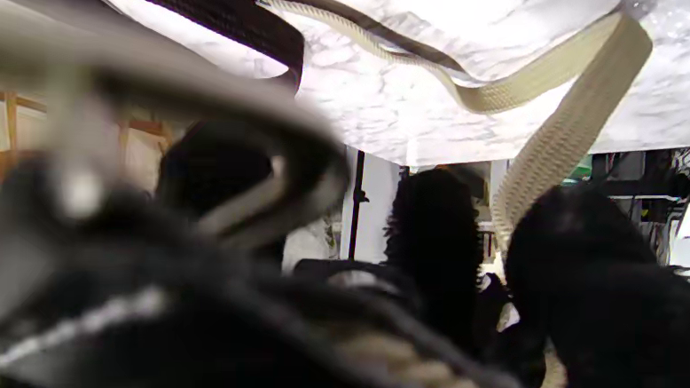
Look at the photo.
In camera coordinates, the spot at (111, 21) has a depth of 14.7 in.
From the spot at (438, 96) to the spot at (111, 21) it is 14.0 in.
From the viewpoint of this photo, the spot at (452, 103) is 24.1 in away.
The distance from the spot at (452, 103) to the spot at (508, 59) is 5.4 in.
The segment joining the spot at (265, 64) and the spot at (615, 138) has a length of 20.4 in.
